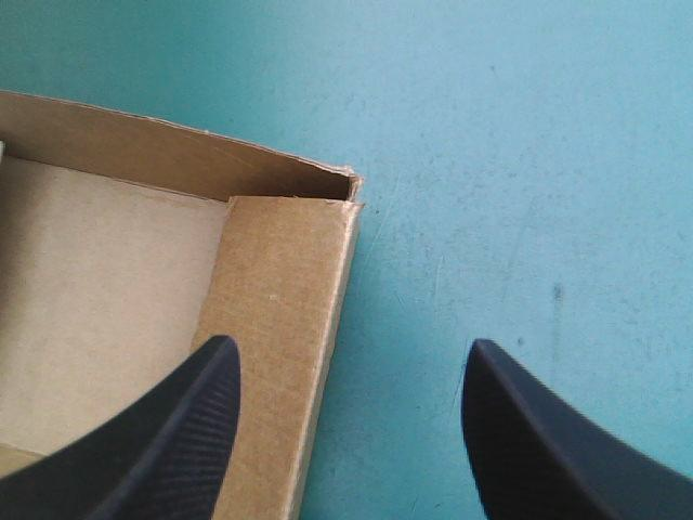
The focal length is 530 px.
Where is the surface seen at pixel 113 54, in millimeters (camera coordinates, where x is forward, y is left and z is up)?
(358, 154, 119)

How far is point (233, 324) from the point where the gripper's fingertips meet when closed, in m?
0.143

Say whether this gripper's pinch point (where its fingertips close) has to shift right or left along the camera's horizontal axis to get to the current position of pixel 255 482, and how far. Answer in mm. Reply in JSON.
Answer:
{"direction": "left", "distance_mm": 39}

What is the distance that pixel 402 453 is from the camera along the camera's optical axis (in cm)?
31.9

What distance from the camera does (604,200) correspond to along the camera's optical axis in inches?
12.95

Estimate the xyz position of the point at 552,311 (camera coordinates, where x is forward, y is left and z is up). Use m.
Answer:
(0.323, -0.125, -0.046)

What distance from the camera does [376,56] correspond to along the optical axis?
347 millimetres

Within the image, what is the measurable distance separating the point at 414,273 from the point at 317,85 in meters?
0.136

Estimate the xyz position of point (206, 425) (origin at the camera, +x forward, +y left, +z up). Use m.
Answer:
(0.097, 0.025, -0.034)

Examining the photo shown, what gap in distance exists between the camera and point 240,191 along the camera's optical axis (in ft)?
0.991

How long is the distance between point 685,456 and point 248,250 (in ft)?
0.905

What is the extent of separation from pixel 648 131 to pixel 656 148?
1.2 centimetres

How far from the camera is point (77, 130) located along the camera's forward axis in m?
0.267

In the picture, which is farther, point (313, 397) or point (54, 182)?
point (54, 182)

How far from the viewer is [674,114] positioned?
0.333m

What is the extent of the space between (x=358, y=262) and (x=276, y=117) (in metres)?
0.108

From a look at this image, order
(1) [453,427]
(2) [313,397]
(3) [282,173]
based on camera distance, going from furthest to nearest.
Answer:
(1) [453,427]
(3) [282,173]
(2) [313,397]

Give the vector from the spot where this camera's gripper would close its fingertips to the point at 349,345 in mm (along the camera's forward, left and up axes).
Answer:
(206, -1, -36)

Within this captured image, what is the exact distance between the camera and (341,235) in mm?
218

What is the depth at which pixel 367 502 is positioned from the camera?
31.7cm

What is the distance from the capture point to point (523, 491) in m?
0.087

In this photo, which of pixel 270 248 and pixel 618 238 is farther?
pixel 618 238

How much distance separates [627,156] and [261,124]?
22.9cm

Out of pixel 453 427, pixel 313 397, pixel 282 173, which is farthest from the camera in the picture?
pixel 453 427

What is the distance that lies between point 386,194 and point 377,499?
0.599 ft

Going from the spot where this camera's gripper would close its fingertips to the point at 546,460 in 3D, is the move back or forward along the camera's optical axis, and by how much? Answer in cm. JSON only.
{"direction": "back", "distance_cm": 4.5}

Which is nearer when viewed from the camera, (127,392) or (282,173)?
(282,173)
